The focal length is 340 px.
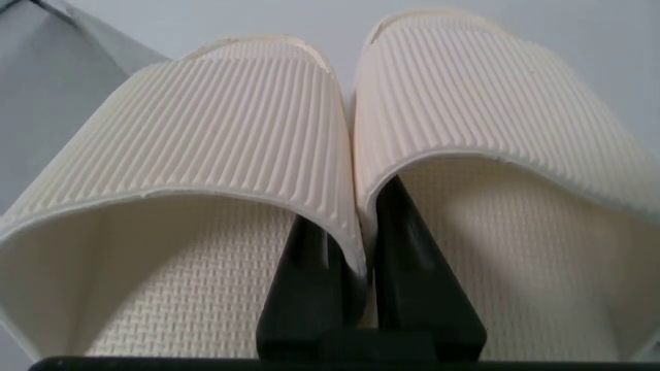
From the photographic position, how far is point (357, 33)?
321mm
